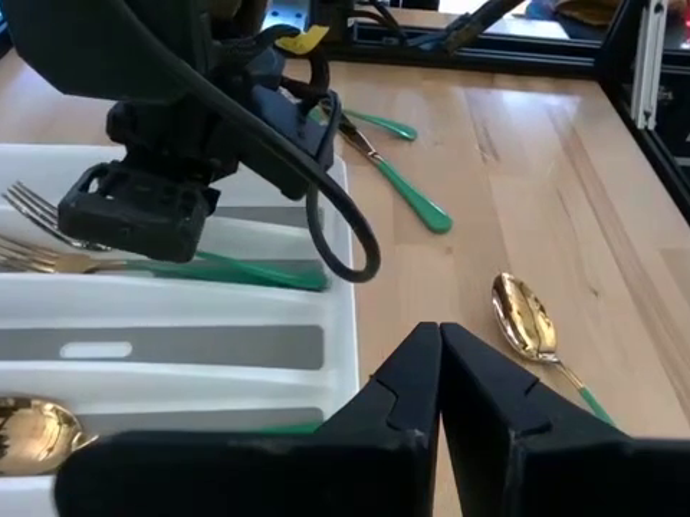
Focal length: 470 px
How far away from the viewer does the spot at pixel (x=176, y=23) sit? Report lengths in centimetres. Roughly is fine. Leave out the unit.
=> 15
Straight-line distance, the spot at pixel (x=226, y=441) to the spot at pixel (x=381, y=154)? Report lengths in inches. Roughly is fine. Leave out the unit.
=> 18
